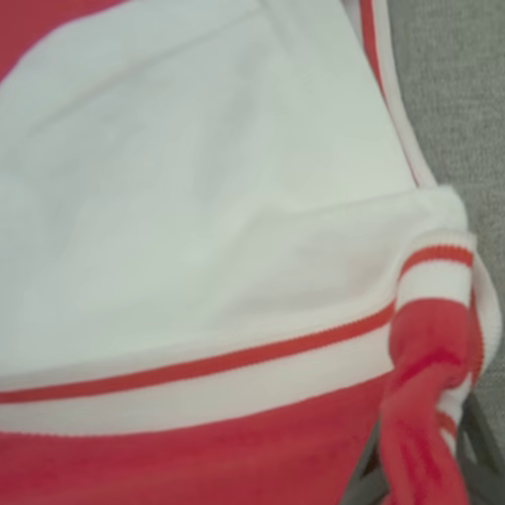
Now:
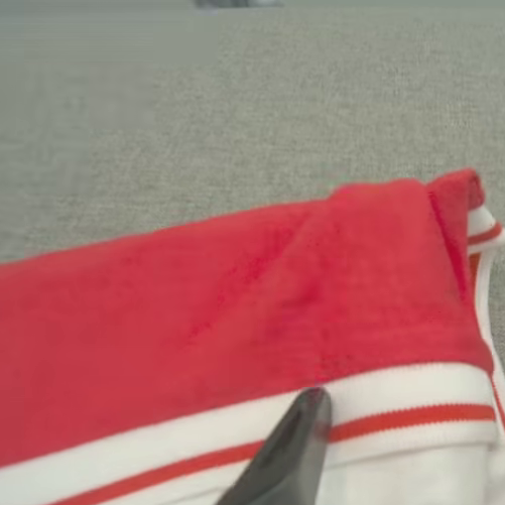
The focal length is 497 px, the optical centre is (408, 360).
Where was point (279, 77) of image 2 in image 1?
out of view
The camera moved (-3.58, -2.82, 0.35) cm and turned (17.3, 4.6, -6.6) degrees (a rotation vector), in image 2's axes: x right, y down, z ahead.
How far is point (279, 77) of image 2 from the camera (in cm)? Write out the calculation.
In image 1: out of view, so can't triangulate
Estimated depth ≈ 21.5 cm
